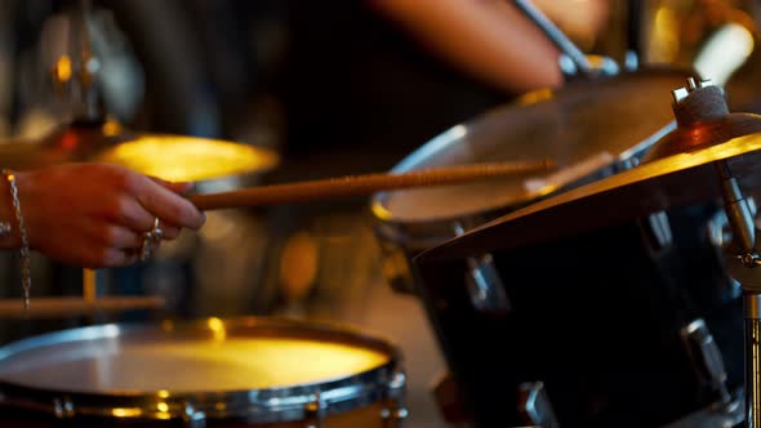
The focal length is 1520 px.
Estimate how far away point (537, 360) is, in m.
1.244
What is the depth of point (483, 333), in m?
1.264
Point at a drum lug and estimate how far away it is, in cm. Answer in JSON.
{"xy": [484, 282], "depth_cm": 123.7}
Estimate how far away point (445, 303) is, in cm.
127.9
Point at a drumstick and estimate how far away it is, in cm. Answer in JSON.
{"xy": [366, 183], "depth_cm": 114.0}
